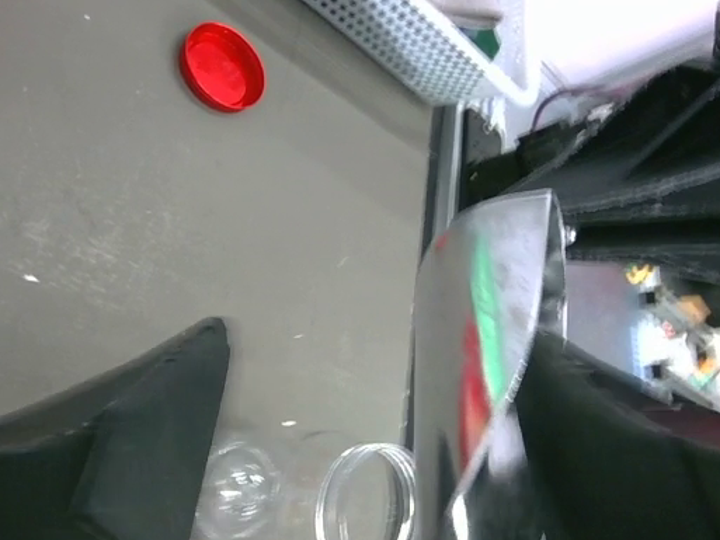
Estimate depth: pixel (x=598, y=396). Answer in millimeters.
90
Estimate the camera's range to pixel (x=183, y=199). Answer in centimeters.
35.9
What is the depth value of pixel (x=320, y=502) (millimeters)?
390
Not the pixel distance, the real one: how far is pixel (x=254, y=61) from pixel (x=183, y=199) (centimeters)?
13.0
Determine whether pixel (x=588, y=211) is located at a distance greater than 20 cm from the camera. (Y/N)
N
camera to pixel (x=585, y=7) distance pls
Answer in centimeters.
73.3
